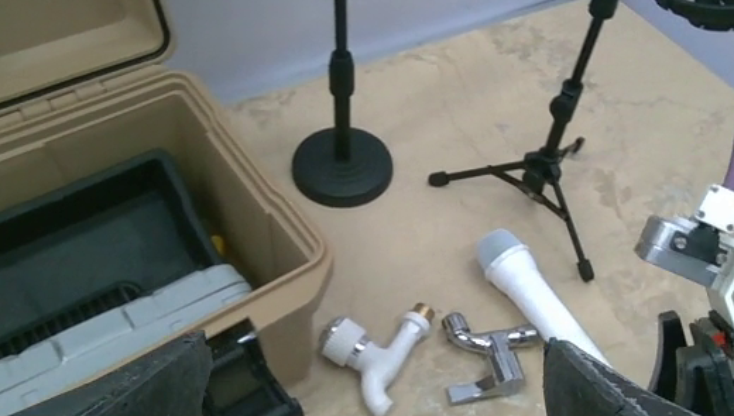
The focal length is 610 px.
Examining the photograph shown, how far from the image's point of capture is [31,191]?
1.571 ft

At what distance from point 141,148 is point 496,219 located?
1.148ft

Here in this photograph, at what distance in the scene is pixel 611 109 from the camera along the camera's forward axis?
0.76 metres

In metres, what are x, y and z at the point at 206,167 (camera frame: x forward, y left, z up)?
(0.511, 0.130, 0.033)

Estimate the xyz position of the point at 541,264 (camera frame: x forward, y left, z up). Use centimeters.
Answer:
(60.2, -17.7, -5.7)

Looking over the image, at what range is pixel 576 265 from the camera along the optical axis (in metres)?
0.60

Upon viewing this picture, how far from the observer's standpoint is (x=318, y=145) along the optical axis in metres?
0.68

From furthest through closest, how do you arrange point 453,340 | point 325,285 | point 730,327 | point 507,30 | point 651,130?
1. point 507,30
2. point 651,130
3. point 453,340
4. point 325,285
5. point 730,327

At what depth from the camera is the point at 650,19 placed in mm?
895

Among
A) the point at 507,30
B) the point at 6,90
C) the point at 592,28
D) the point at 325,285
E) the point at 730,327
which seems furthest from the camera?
the point at 507,30

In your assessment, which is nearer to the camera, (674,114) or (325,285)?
(325,285)

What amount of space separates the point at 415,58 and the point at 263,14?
0.21 meters

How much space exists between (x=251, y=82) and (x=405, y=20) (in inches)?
8.83

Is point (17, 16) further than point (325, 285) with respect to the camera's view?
Yes

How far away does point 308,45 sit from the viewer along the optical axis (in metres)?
0.78

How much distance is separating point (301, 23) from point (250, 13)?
2.66 inches

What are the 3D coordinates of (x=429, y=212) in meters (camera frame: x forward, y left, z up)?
(0.643, -0.068, -0.005)

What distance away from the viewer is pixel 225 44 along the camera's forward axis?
0.72 metres

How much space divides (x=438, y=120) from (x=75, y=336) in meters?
0.48

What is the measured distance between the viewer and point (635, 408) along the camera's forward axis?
0.09m

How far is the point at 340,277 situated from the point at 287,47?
324mm

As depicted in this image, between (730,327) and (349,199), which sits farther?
(349,199)

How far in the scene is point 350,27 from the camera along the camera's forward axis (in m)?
0.79
